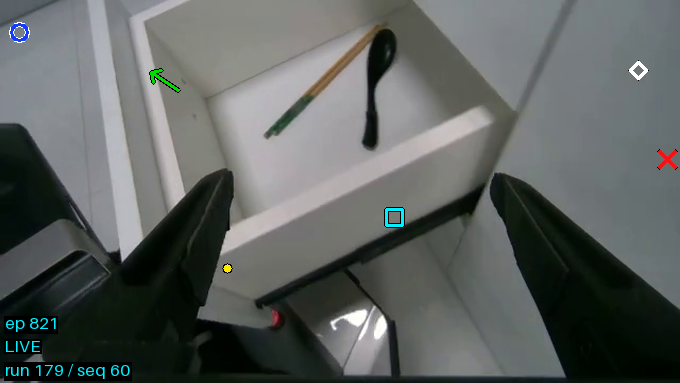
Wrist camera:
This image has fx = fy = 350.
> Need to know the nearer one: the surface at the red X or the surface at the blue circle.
the surface at the red X
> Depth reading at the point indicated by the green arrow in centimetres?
34.8 centimeters
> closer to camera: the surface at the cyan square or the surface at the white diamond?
the surface at the white diamond
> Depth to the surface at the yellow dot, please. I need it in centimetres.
29.3 centimeters
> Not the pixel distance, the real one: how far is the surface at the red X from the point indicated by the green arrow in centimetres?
39.1 centimeters
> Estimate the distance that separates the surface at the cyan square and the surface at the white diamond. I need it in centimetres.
25.3 centimeters
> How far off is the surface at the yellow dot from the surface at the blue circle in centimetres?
181.5 centimeters
